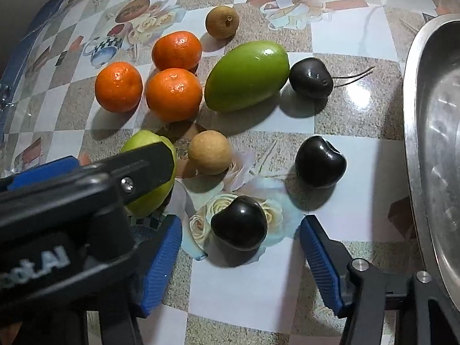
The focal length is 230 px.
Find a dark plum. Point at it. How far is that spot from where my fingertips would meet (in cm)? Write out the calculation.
Where the fingertips would meet: at (240, 223), depth ~ 12.9 cm
Dark plum: at (239, 228), depth ~ 11.4 cm
Forward = object depth - fingertip depth = 11.4 - 12.9 = -1.5 cm
Right of the fingertips ~ -0.1 cm
Down from the fingertips ~ -0.2 cm
Straight-line distance = sqrt(forward**2 + right**2 + down**2) = sqrt((-1.5)**2 + (-0.1)**2 + (-0.2)**2) = 1.5 cm
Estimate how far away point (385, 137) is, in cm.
12.4
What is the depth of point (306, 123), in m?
0.139
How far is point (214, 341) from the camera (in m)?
0.118
